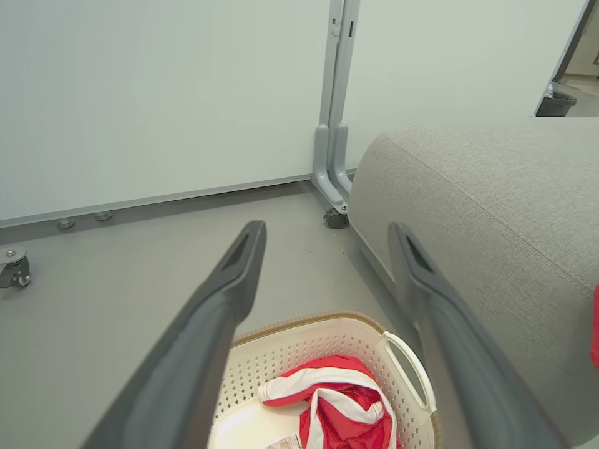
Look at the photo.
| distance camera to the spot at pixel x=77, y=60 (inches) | 22.7 |
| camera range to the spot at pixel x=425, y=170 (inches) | 19.4 |
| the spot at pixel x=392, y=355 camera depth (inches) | 17.0 |
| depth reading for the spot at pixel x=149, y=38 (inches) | 23.6 |
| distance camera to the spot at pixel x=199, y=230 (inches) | 32.7 |
